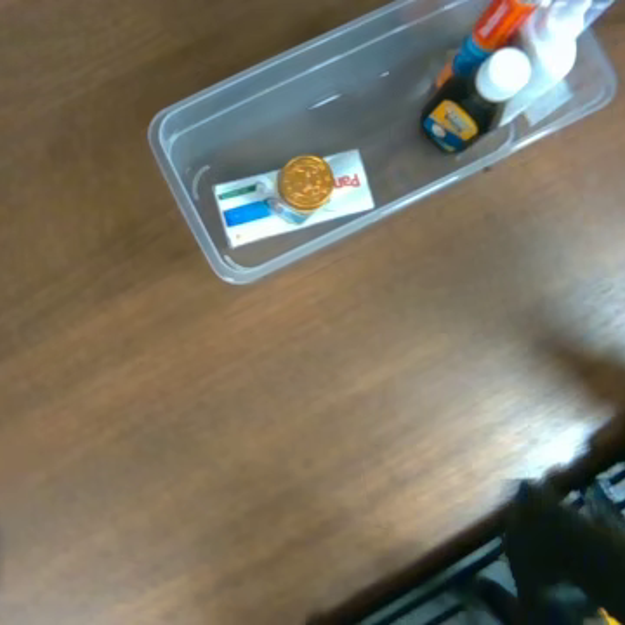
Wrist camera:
Relative to the gripper, the white cap at 506,68 is on the right.
To be in line with the white bottle at 552,40, the fingertips should slide 21.1 cm right.
In the gripper's forward direction, the gap from the tips to the white bottle at 552,40 measures 36.5 cm.
